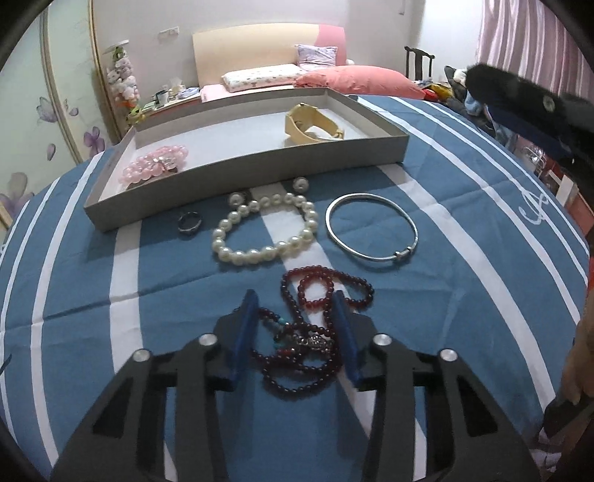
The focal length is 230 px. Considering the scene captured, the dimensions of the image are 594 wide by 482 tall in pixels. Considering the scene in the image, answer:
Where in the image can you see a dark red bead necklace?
(312,330)

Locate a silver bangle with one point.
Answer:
(373, 232)

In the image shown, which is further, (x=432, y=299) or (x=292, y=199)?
(x=292, y=199)

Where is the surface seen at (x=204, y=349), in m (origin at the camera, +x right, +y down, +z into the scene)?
(-0.031, 0.036, 0.066)

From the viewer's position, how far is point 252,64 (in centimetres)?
157.2

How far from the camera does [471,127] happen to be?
0.39 m

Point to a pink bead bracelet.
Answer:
(155, 169)

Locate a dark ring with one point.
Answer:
(189,224)

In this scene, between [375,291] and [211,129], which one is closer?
[375,291]

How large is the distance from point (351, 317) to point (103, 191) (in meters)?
0.25

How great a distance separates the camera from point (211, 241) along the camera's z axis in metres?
0.15

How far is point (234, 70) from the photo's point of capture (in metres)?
1.56

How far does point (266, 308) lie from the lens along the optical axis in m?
0.12

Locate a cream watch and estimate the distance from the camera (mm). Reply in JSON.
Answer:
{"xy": [313, 124], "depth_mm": 253}

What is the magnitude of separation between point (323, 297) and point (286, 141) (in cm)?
19.2

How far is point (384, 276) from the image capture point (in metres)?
0.14

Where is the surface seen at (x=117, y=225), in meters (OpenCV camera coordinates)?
(-0.163, -0.014, 0.161)

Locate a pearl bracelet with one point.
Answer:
(265, 232)

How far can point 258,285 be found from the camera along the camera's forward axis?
13.4 cm

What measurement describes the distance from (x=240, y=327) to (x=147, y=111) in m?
2.02

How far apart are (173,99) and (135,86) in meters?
0.42

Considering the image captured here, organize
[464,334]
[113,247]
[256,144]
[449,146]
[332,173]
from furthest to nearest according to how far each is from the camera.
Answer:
[449,146] → [256,144] → [332,173] → [113,247] → [464,334]

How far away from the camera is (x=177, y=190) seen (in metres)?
0.16
